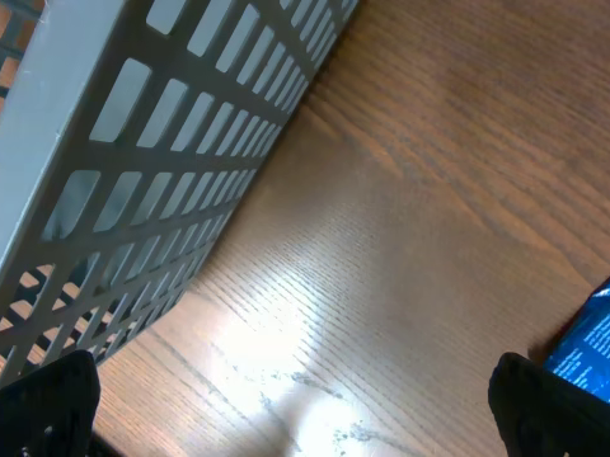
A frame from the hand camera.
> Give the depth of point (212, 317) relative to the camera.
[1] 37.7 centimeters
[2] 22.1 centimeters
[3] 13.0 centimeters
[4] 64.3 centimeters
[1] 37.7 centimeters
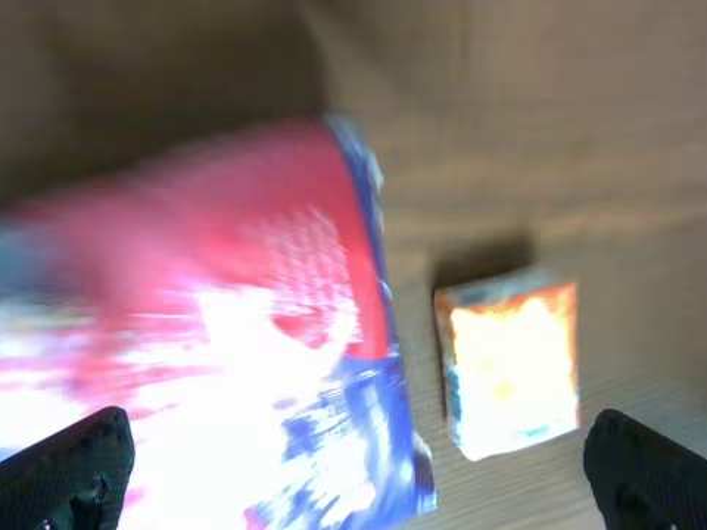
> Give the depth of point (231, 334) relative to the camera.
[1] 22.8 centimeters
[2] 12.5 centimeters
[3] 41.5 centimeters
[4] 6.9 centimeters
[2] 12.5 centimeters
